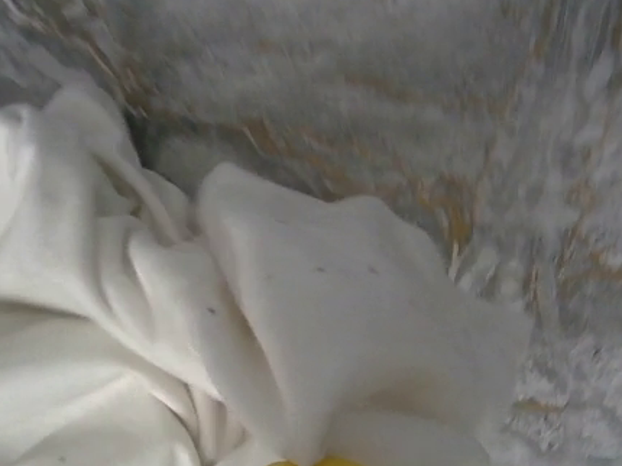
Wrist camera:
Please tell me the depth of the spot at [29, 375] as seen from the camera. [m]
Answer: 0.213 m
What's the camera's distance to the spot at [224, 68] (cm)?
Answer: 28.6 cm
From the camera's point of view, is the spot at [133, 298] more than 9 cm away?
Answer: Yes
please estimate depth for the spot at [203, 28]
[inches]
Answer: 11.5 in
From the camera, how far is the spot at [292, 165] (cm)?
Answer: 27.1 cm
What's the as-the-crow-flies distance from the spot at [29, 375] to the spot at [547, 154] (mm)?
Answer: 222 mm
